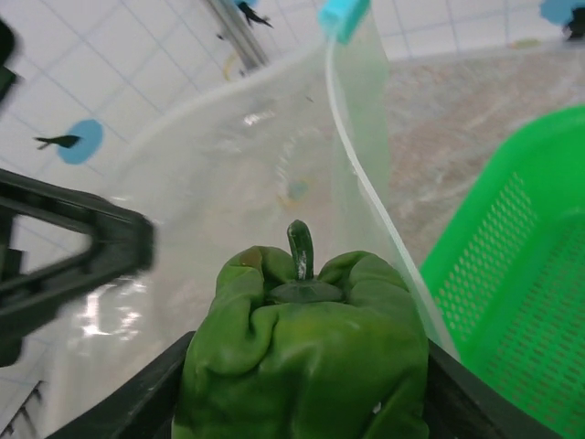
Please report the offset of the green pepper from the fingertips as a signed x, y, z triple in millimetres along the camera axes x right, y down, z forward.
(-1, -8, -26)
